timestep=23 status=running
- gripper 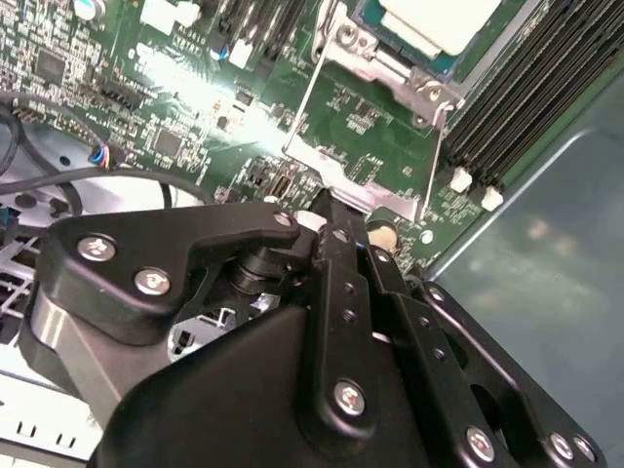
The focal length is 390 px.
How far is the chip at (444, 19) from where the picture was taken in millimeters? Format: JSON {"value_mm": 153}
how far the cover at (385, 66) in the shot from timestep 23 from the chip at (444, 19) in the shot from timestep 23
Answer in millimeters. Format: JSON {"value_mm": 28}
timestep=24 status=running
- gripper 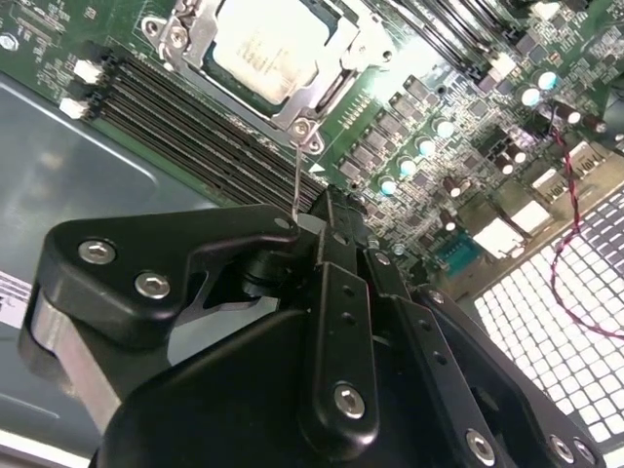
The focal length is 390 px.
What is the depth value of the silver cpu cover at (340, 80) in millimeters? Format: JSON {"value_mm": 182}
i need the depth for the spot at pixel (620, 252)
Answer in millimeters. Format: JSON {"value_mm": 162}
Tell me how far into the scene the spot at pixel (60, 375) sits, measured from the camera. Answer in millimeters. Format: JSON {"value_mm": 76}
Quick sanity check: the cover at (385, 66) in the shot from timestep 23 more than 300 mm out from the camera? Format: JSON {"value": false}
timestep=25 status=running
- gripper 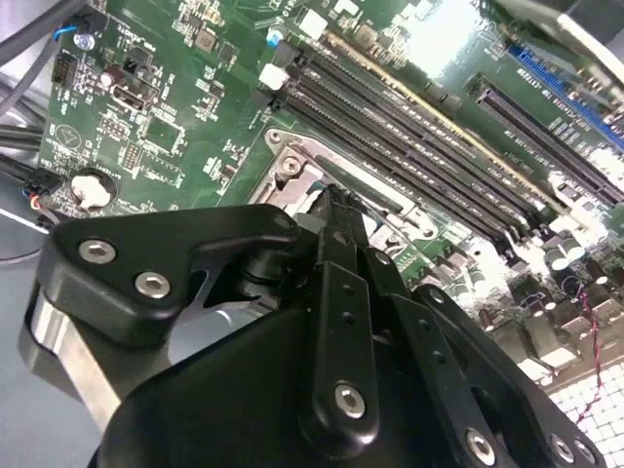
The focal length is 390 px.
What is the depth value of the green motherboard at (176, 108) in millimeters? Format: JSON {"value_mm": 174}
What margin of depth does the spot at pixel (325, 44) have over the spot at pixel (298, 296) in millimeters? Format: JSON {"value_mm": 46}
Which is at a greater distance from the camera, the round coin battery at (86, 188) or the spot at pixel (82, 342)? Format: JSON {"value": "round coin battery at (86, 188)"}
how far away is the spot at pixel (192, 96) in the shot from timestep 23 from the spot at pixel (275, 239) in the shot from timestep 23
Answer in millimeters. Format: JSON {"value_mm": 105}
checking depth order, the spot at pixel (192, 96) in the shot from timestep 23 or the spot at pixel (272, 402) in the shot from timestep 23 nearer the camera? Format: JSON {"value": "spot at pixel (272, 402) in the shot from timestep 23"}
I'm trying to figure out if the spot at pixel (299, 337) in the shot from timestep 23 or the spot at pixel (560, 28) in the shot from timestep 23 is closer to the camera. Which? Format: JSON {"value": "spot at pixel (299, 337) in the shot from timestep 23"}
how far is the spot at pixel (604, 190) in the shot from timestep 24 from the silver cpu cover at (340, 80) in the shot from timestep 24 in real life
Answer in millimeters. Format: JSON {"value_mm": 135}
